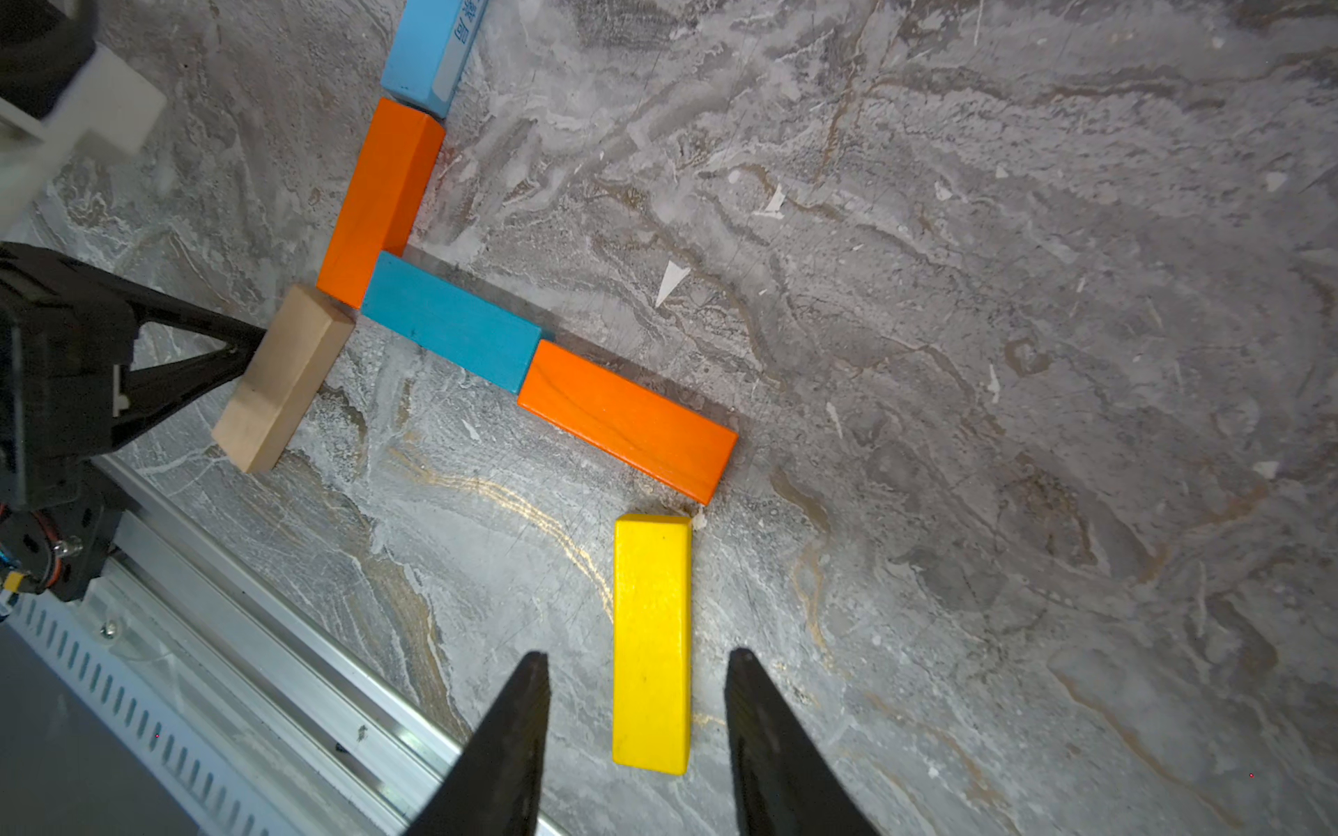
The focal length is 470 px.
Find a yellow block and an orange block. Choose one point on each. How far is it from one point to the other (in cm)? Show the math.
Yellow block: pixel (652, 541), depth ≈ 18.3 cm
Orange block: pixel (676, 445), depth ≈ 18.3 cm
Offset in the image plane ≈ 3.6 cm
Depth offset = 18.3 − 18.3 = 0.0 cm
Total distance = √(offset in the image plane² + depth offset²) = √(3.6² + 0.0²) = 3.6 cm
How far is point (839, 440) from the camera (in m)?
0.18
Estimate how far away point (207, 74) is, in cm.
26.4
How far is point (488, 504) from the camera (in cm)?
21.7
